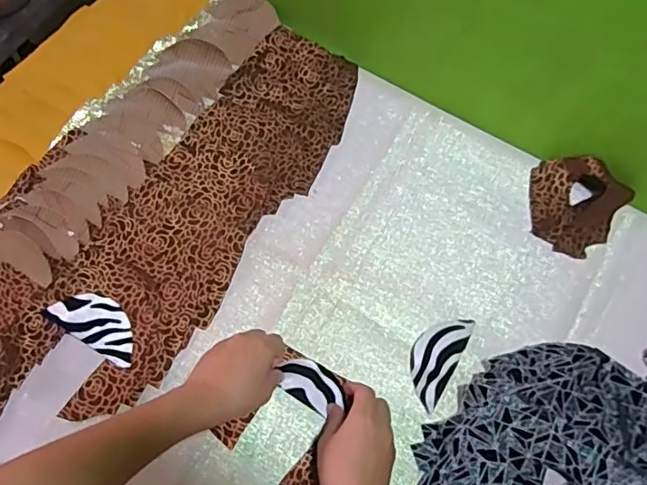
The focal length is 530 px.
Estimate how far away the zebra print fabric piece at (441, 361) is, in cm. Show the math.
Endpoints: (470, 320), (426, 411)
Real size ≈ 10.4 cm
Size in pixels = √((470 − 426)² + (411 − 320)²) = 101 px
Depth = focal length × real size ÷ size in pixels = 530 × 10.4 ÷ 101 = 54.6 cm
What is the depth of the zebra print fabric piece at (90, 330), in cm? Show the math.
Endpoints: (47, 306), (131, 362)
Real size ≈ 10.6 cm
Size in pixels = √((131 − 47)² + (362 − 306)²) = 101 px
Depth = focal length × real size ÷ size in pixels = 530 × 10.6 ÷ 101 = 55.6 cm
